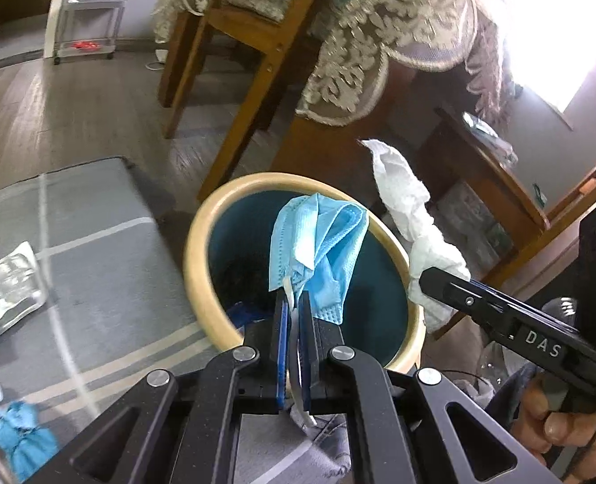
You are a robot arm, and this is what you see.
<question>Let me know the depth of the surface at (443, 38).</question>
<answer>Roughly 21.5 centimetres.</answer>
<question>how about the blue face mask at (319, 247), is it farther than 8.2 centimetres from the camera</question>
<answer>Yes.</answer>
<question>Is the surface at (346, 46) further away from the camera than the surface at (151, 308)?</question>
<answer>Yes.</answer>
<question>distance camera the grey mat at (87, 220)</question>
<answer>Roughly 20.4 centimetres.</answer>
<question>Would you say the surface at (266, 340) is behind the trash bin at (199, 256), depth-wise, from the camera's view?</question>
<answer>No.</answer>
